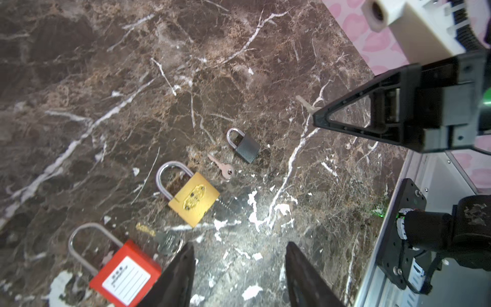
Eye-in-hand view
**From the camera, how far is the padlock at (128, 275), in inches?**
It's about 6 in away.

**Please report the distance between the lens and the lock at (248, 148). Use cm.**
I'd say 24 cm.

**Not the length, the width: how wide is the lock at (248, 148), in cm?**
3 cm, roughly.

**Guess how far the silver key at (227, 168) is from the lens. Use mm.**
234 mm or so.

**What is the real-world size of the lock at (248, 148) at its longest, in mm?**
53 mm.

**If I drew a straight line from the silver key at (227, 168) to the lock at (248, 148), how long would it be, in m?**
Roughly 0.04 m in a straight line.

